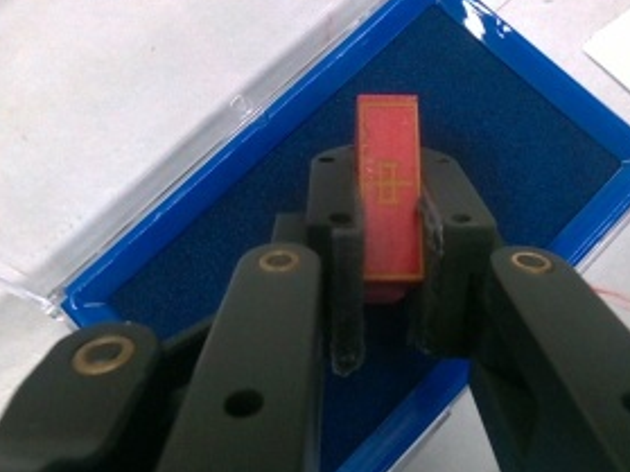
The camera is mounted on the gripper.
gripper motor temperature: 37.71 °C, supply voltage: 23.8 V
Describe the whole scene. A dark two-jawed gripper is seen from above, holding a narrow red block with a gold border and symbol. Below it is a blue box with a dark blue inside and a clear plastic edge along one side. The box sits on a pale, whitish surface.
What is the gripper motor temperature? The gripper motor temperature is 37.71 °C.
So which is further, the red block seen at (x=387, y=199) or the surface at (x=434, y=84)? the surface at (x=434, y=84)
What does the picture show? A dark robot gripper holds a small red block with gold markings above a blue tray.
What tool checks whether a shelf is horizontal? A spirit level
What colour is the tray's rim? Bright blue
